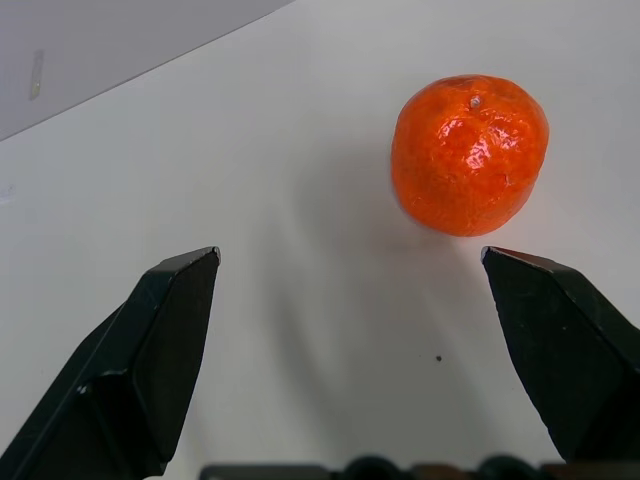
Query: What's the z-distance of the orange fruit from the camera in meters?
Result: Depth: 0.153 m.
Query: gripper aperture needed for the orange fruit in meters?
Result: Something like 0.060 m.
